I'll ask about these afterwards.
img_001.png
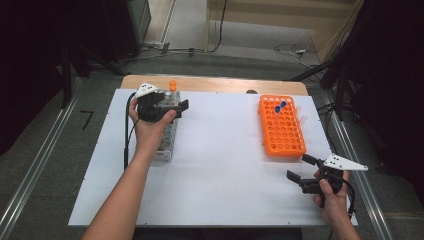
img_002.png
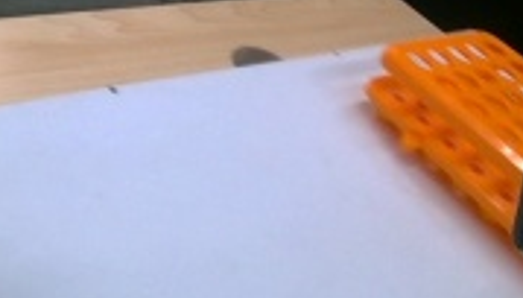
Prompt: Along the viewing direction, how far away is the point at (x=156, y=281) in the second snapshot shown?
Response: 0.278 m

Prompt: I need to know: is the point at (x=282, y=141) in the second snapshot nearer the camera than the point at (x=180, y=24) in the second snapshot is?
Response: yes

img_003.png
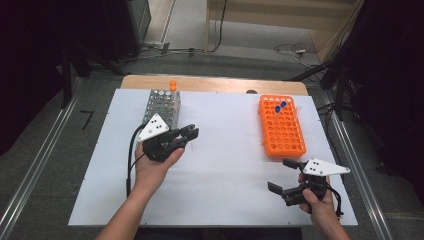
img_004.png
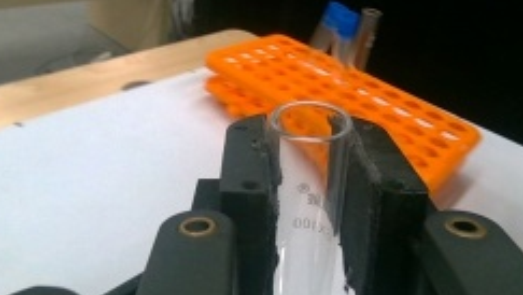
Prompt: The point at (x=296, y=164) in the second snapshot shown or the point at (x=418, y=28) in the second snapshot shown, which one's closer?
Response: the point at (x=296, y=164) in the second snapshot shown

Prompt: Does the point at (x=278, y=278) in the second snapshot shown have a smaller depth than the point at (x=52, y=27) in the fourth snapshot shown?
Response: yes

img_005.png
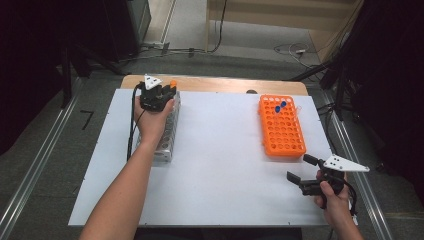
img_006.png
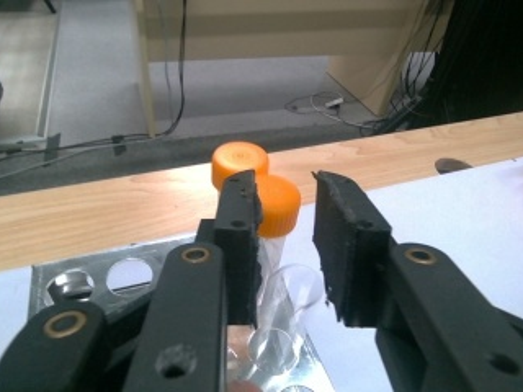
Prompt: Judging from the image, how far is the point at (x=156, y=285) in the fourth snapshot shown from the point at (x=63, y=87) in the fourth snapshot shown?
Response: 0.475 m

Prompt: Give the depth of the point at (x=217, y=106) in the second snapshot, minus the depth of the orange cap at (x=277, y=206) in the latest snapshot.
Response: 0.292 m

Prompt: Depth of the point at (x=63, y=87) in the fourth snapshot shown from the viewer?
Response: 0.486 m

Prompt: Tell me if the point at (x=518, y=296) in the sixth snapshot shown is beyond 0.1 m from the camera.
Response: yes

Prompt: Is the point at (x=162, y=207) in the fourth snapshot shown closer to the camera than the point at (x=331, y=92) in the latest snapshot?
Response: yes

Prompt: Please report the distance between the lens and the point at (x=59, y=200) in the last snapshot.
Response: 0.302 m

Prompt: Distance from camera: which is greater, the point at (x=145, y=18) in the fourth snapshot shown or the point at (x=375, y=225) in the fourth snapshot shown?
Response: the point at (x=145, y=18) in the fourth snapshot shown

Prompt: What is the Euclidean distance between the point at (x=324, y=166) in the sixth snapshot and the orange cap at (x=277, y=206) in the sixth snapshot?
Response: 0.294 m

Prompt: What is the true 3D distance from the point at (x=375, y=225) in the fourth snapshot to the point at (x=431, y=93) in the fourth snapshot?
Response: 1.138 m

